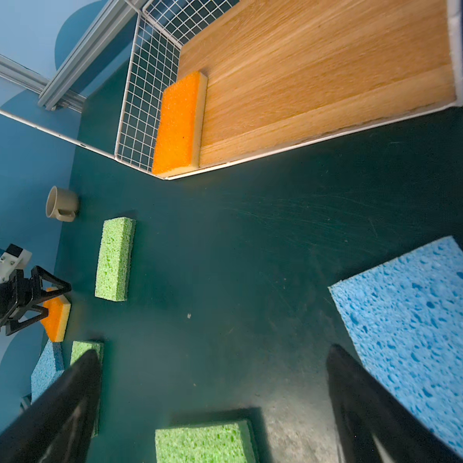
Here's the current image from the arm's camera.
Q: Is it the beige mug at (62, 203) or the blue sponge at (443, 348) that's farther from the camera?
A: My answer is the beige mug.
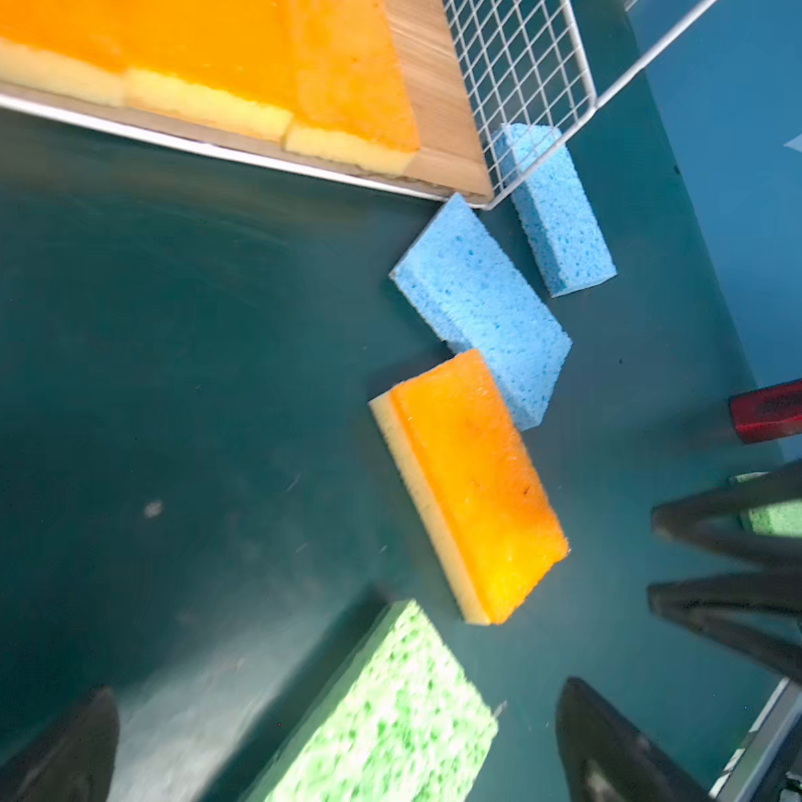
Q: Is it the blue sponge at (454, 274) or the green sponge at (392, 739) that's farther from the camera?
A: My answer is the blue sponge.
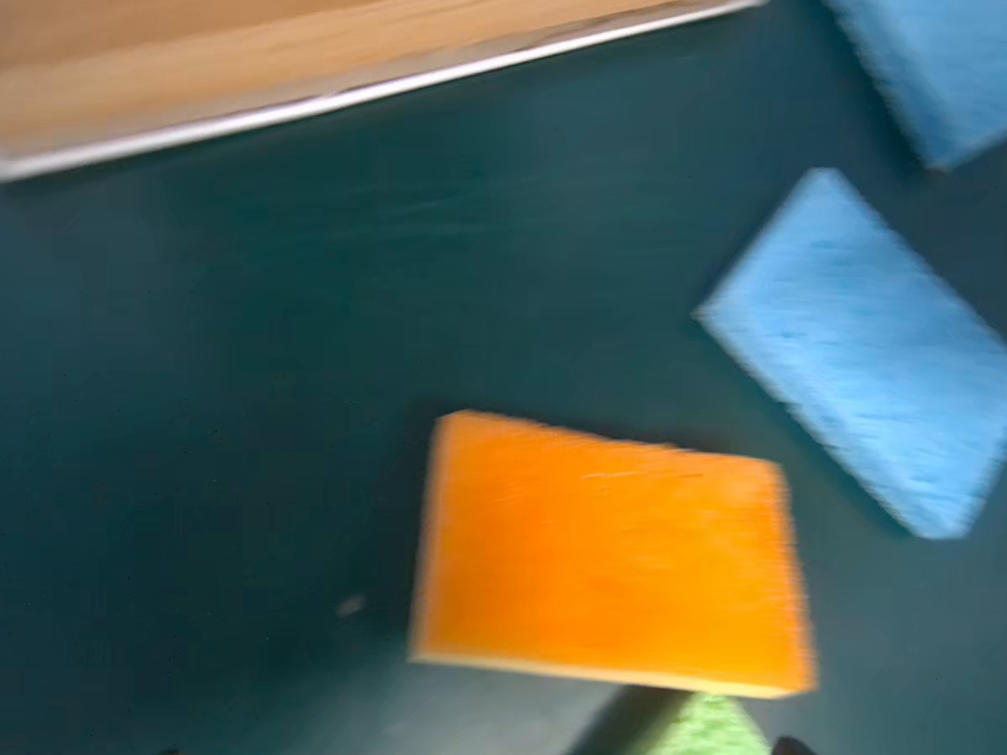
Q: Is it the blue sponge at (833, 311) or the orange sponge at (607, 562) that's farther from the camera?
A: My answer is the blue sponge.
